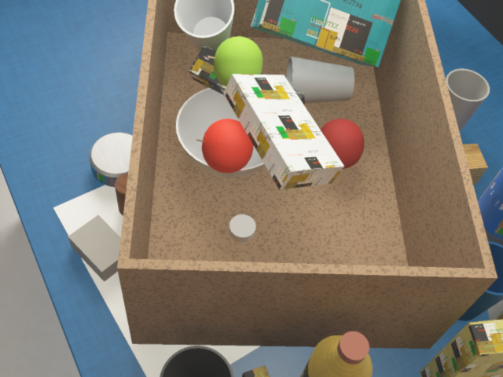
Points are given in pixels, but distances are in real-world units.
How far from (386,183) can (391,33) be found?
0.25 m

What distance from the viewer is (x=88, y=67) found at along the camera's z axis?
3.523ft

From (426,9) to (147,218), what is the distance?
500 mm

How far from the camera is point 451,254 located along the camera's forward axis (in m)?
0.76

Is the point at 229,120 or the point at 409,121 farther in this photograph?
the point at 409,121

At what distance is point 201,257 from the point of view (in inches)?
34.83

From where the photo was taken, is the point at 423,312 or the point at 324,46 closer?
the point at 423,312

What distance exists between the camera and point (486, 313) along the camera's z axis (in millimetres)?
880

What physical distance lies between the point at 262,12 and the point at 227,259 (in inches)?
14.44

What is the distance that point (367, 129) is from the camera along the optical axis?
41.26 inches

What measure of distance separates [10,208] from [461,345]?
156.5 cm

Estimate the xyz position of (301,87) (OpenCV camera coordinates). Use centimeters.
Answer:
(8.1, -16.4, 100.7)

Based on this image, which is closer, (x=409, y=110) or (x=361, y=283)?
(x=361, y=283)

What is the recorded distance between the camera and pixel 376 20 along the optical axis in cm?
95.0

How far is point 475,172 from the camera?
0.97 meters

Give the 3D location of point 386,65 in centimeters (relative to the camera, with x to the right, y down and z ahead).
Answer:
(22.9, -20.9, 105.4)

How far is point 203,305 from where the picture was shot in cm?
70.7
